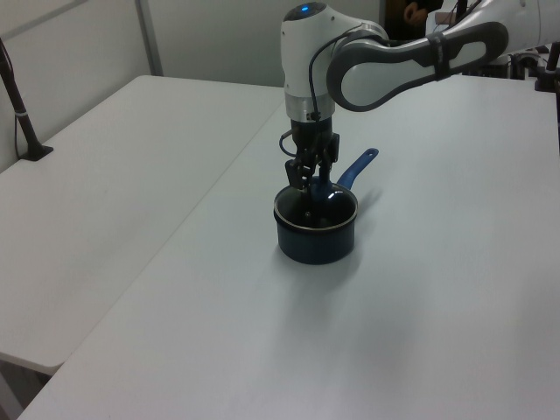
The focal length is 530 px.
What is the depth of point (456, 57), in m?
0.76
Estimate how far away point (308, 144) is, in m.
0.95
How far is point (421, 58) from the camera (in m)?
0.76
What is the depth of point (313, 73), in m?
0.86
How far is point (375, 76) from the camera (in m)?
0.76
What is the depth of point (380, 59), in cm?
75.8
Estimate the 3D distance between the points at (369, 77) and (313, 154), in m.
0.24
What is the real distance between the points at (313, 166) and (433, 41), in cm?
32.1
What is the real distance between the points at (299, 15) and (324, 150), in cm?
25.9
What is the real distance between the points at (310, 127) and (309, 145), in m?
0.04
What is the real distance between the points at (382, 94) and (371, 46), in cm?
6.9
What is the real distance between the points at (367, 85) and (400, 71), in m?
0.05
